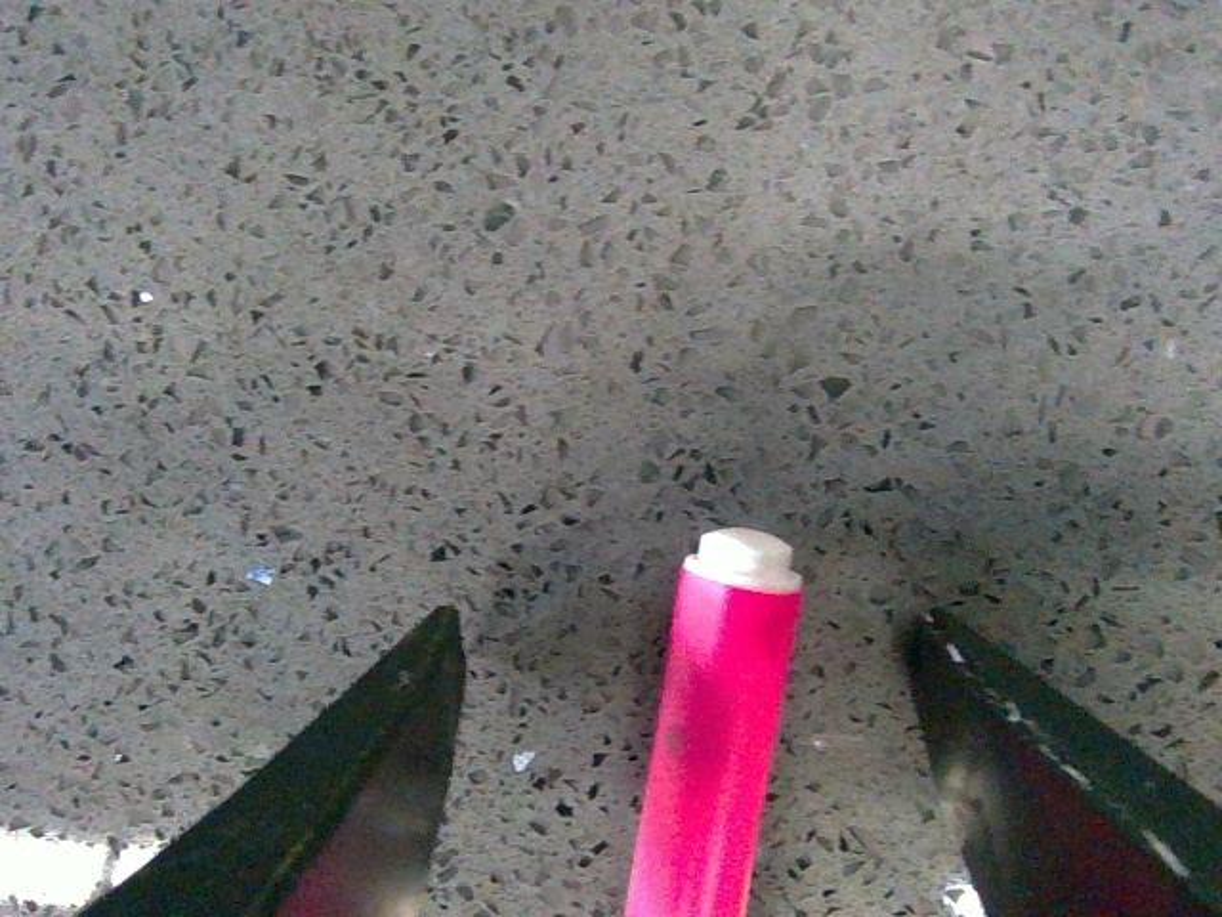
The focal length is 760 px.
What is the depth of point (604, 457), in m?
0.104
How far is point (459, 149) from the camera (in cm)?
10.5
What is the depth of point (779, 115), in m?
0.100
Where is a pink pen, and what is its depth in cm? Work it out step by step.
Pixel: (739, 591)
Edges: (659, 718), (776, 737)
Apparent size = sqrt((776 - 659)**2 + (737 - 718)**2) = 119 px
Real size ~ 1.5 cm
Distance from the camera = focal length * real size / apparent size = 760 * 1.5 / 119 = 9.6 cm
